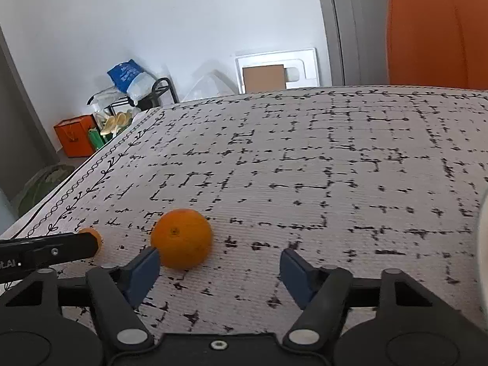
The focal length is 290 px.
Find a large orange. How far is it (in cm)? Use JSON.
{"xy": [181, 236], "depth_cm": 17.9}
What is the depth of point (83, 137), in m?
2.172
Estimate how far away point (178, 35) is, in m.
1.616
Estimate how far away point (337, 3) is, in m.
1.194
